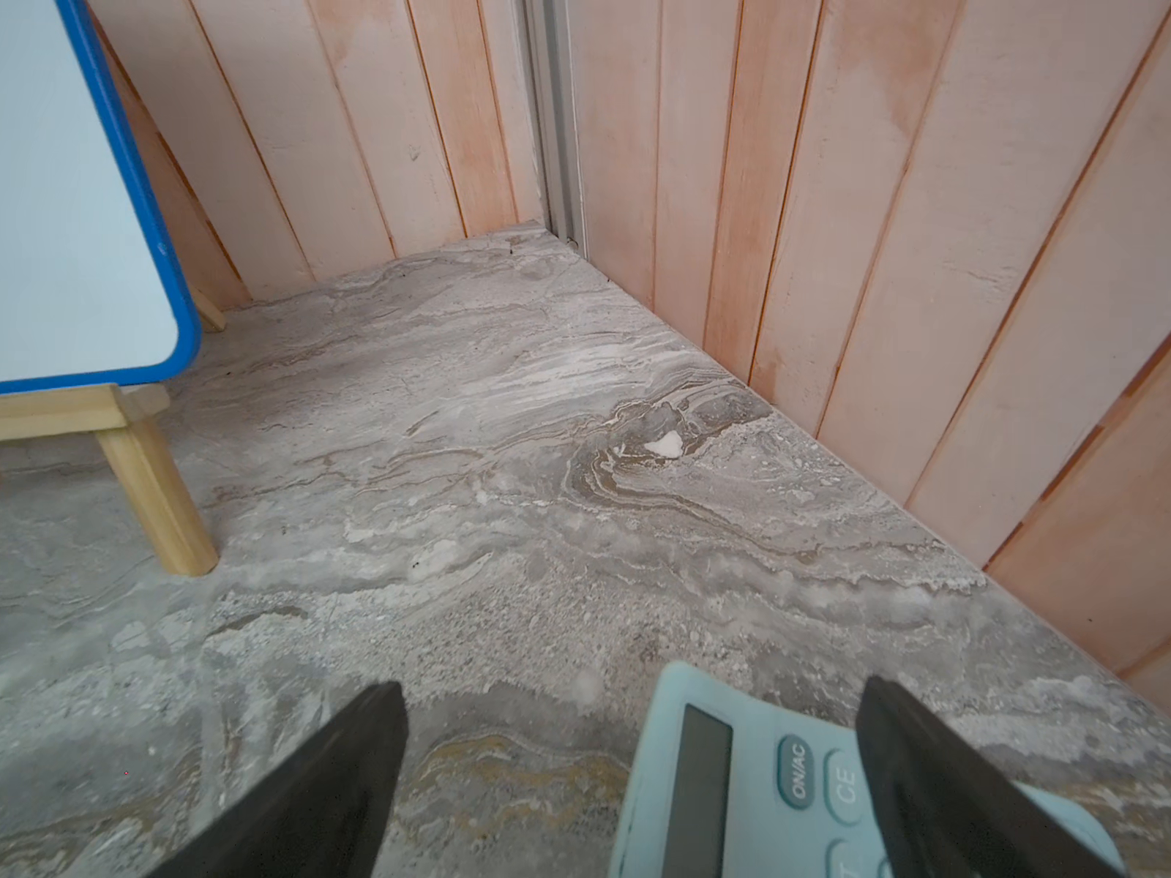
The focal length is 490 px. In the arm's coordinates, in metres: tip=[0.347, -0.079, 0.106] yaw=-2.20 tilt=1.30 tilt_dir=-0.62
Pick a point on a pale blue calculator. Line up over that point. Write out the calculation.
Pale blue calculator: at (721, 791)
Spot straight below the gripper: (650, 798)
Error right in the picture ~ 0.020 m
Error up in the picture ~ 0.003 m
Picture right, in the arm's axes = (cos(yaw), sin(yaw)) = (cos(-2.20), sin(-2.20)) = (-0.589, -0.808)
Picture up, in the arm's axes = (-sin(yaw), cos(yaw)) = (0.808, -0.589)
Move = error right * picture right + error up * picture up = 0.020 * (-0.589, -0.808) + 0.003 * (0.808, -0.589) = (-0.009, -0.018) m
Target = tip + move = (0.347, -0.079) + (-0.009, -0.018) = (0.338, -0.097) m
Distance to move = sqrt((-0.009)**2 + (-0.018)**2) = 0.02012 m
Lined up before moving (within 0.02 m)? 0.02012 >= 0.02, so no
